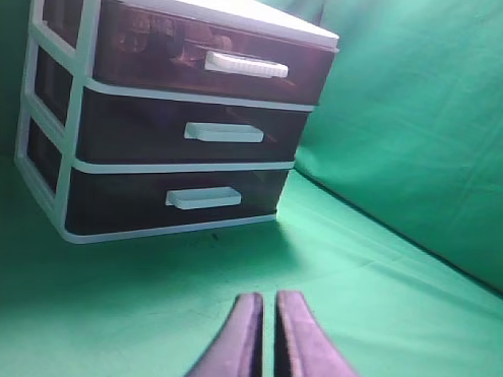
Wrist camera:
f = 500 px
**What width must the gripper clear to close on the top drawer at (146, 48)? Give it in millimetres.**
73

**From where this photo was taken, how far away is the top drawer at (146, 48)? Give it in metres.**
0.511

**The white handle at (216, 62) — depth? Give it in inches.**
21.7

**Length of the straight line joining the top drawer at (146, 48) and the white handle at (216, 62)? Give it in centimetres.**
7.9

